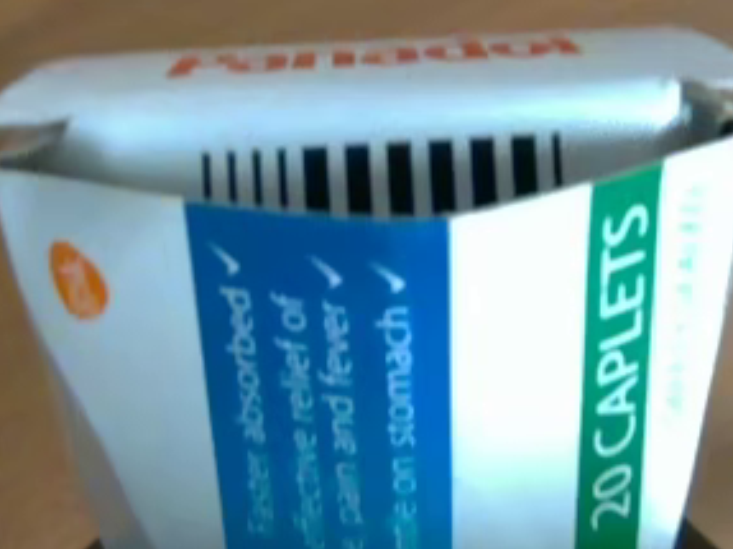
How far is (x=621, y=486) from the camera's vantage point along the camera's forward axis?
63mm

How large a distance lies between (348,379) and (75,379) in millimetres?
21

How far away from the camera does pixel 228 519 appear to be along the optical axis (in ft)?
0.211

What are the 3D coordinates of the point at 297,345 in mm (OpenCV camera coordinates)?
(-5, 5, 56)

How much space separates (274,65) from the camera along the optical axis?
0.062 metres

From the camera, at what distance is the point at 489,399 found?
0.191 ft

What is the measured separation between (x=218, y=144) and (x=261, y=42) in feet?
0.809

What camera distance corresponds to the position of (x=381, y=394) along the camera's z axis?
0.189 feet

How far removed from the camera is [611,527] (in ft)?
0.211

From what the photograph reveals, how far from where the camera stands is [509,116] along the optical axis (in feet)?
0.185

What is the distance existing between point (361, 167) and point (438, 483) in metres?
0.023

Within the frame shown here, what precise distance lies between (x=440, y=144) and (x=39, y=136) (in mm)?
28

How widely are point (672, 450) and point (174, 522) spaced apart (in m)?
0.038

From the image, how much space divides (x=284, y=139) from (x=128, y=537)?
3.4 cm

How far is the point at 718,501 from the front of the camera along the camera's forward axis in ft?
0.979

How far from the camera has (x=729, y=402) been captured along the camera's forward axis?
291 millimetres

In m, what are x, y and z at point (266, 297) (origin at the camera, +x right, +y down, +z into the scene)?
(-0.006, 0.001, 0.055)

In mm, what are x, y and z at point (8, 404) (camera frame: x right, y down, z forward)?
(-138, 50, 334)
